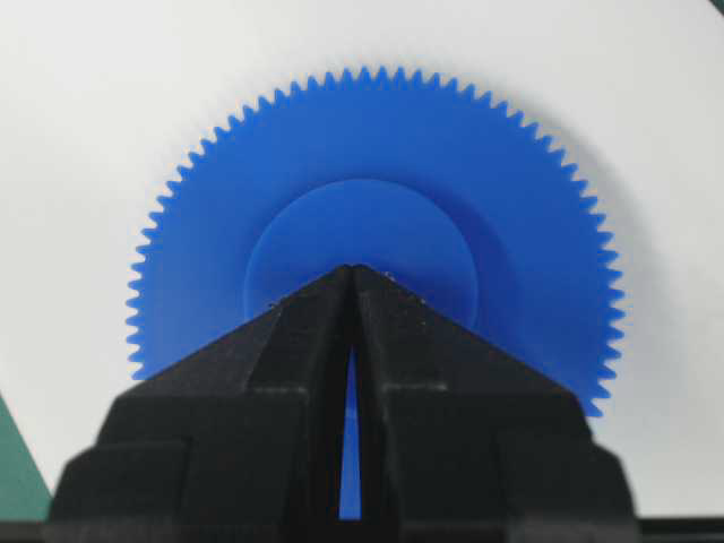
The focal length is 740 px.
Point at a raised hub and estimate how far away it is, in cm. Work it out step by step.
Pixel: (360, 251)
Endpoints: (256, 245), (473, 255)
Size in the image = √((473 − 256)² + (255 − 245)²) = 217 px
True size ≈ 5.0 cm
Distance = focal length × true size ÷ size in the image = 740 × 5.0 ÷ 217 = 17.1 cm
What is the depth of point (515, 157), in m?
0.17
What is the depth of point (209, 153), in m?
0.18
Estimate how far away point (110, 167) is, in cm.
20.0
